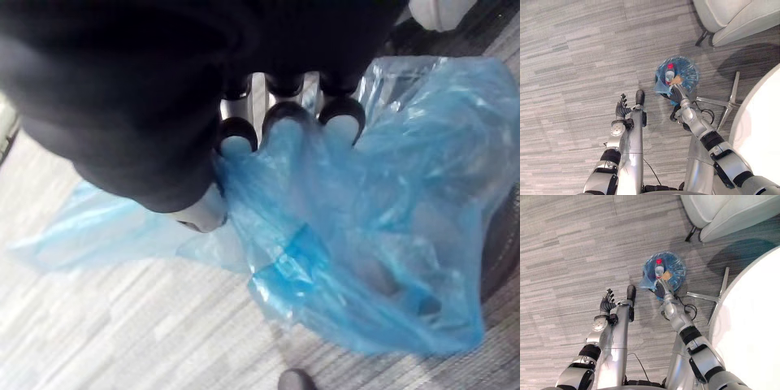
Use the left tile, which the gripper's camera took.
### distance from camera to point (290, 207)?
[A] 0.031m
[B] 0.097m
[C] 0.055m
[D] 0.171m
B

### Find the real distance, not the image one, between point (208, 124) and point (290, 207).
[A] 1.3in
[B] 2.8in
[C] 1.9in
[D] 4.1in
C

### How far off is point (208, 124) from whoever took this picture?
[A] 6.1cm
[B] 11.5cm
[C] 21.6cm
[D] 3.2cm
A

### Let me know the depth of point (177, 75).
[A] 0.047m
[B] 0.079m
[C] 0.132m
A

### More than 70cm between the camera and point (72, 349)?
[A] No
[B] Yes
B

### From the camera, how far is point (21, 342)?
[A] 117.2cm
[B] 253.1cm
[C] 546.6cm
A

